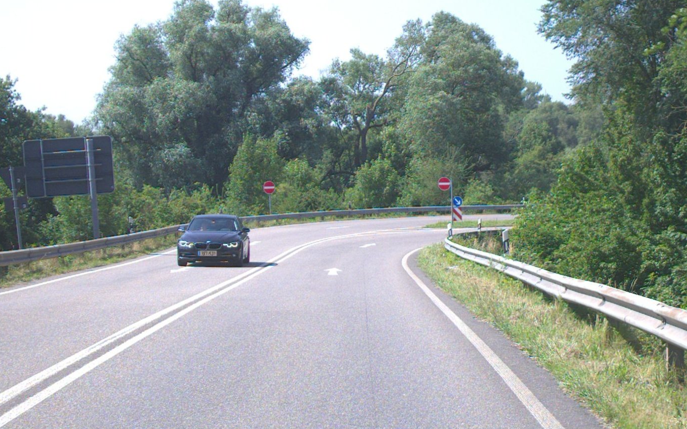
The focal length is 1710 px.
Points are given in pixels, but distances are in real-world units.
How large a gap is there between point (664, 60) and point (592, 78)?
3117 millimetres

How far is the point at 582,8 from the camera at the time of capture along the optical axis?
71.9 meters

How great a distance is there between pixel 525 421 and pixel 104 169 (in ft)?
150

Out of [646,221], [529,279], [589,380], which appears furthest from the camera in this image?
[646,221]

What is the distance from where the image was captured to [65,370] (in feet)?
52.0

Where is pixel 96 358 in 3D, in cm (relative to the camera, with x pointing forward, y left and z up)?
(1697, 246, -142)

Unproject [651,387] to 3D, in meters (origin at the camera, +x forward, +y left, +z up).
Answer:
(14.36, -2.60, -1.45)

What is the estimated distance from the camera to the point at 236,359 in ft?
56.2

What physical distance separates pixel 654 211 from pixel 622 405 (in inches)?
1248

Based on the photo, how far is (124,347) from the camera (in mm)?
18406

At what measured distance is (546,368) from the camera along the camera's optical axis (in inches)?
649

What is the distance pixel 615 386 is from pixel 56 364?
557 centimetres

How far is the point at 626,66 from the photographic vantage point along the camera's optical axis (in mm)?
67022

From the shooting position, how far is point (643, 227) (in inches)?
1679

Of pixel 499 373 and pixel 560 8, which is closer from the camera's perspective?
pixel 499 373

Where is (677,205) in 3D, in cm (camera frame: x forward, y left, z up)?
(4253, -834, 22)

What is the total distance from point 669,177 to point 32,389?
3092 cm

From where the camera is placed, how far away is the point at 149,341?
19221mm

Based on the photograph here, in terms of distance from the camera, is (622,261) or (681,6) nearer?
(622,261)

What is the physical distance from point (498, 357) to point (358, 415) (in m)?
5.20

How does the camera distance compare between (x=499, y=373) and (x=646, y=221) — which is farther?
(x=646, y=221)

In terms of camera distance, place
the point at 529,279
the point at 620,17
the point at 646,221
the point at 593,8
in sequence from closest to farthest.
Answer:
the point at 529,279 < the point at 646,221 < the point at 620,17 < the point at 593,8

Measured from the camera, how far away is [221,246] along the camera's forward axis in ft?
155
